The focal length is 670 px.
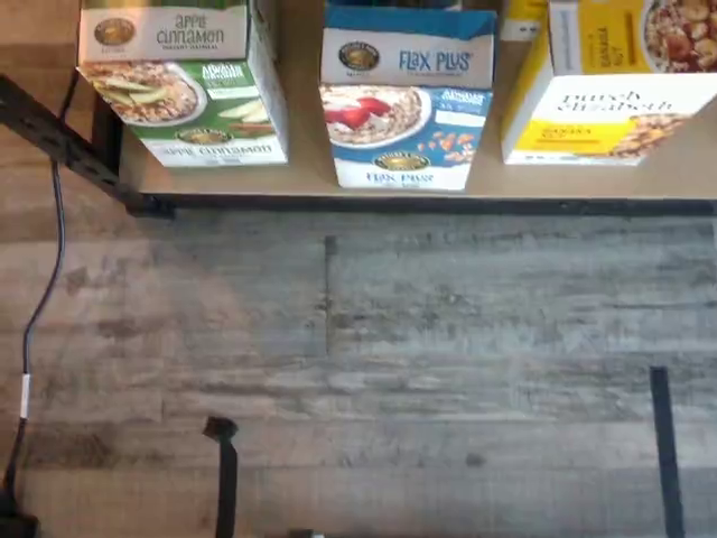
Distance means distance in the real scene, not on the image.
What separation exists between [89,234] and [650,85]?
59.0cm

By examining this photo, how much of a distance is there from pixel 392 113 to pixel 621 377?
15.35 inches

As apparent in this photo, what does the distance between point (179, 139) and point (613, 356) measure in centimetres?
48.8

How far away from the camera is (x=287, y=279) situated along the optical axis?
2.442ft

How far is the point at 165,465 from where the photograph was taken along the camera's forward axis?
28.46 inches

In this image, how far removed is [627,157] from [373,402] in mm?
353

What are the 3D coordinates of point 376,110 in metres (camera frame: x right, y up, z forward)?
(0.007, 0.130, 0.514)

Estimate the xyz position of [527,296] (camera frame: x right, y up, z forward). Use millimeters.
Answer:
(172, -16, 731)

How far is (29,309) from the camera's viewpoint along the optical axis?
29.68 inches

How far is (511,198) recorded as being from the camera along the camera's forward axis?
67.7 cm

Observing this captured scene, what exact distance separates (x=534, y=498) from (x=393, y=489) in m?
0.14

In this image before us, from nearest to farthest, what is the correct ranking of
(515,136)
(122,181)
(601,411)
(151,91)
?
1. (151,91)
2. (515,136)
3. (122,181)
4. (601,411)

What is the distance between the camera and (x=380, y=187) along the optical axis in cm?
65.9

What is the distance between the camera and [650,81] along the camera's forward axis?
1.600 feet

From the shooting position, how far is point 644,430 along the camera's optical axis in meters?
0.70

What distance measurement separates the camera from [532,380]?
717mm

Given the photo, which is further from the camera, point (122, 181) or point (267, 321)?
point (267, 321)

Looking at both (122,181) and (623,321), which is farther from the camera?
(623,321)

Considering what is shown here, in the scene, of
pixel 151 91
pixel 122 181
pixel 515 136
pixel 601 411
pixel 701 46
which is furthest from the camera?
pixel 601 411

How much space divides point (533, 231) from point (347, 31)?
34.4 cm

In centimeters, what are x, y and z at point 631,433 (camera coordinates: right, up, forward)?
(27.3, -15.7, 70.5)

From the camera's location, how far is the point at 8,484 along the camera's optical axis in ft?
2.38
